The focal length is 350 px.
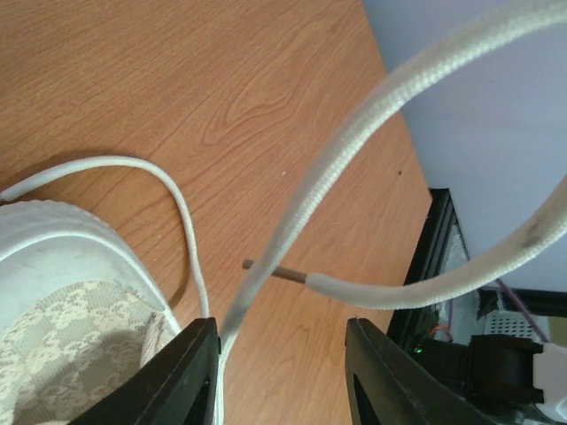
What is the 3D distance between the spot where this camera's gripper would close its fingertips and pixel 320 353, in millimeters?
245

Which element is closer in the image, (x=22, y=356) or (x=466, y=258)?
(x=22, y=356)

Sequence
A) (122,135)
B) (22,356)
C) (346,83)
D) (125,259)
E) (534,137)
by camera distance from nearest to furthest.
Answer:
(22,356) → (125,259) → (122,135) → (346,83) → (534,137)

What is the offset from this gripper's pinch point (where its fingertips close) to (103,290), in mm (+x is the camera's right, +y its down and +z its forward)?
(-70, -4, 40)

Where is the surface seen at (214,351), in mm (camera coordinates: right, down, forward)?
(-17, 36, 91)

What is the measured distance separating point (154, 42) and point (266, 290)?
7.41 inches

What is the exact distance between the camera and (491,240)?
66.0 centimetres

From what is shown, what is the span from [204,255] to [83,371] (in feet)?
0.329

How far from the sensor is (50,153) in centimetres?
16.6

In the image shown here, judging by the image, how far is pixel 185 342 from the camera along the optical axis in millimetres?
78

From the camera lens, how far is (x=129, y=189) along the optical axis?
0.640 ft

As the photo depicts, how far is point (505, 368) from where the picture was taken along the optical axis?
363mm

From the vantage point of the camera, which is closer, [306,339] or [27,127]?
[27,127]

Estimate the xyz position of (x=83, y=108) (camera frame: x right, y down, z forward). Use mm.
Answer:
(-102, -55, 179)

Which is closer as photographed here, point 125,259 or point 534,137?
point 125,259

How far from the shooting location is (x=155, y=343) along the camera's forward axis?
0.487 feet

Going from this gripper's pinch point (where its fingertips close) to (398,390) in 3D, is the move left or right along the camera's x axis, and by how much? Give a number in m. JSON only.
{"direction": "right", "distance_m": 0.020}

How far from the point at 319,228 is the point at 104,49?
0.721 feet

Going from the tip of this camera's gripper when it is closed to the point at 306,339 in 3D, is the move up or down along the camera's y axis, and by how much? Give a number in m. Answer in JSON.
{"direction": "down", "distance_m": 0.076}

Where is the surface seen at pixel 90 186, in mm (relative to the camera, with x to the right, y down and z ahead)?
(-99, -15, 180)

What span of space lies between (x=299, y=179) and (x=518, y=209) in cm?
48.4

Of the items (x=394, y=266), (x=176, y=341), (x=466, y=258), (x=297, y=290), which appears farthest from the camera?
(x=466, y=258)

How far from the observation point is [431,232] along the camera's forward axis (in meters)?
0.564

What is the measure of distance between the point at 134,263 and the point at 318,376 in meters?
0.231

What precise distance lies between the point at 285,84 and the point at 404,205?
0.874ft

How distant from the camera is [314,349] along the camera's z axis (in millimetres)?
313

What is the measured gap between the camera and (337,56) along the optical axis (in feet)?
1.220
